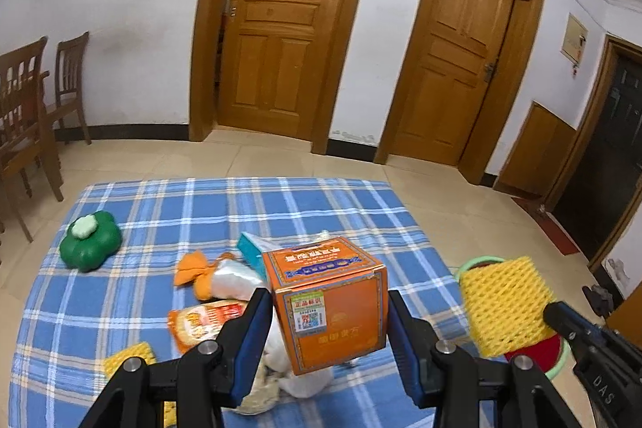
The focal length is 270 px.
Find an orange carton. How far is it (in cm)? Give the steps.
Position in the image: (330, 288)
Opposite edges: (277, 314), (387, 286)
Span in pixels = √((387 − 277)² + (314 − 286)²) = 114 px
Real span ≈ 4.4 cm
Distance from the camera = focal length × real span ÷ span in pixels = 270 × 4.4 ÷ 114 = 10.4 cm
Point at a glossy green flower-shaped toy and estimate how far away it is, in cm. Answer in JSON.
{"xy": [104, 241], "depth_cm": 24.1}
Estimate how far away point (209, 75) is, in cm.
155.6
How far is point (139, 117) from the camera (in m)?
1.527
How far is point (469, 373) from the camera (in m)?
0.061
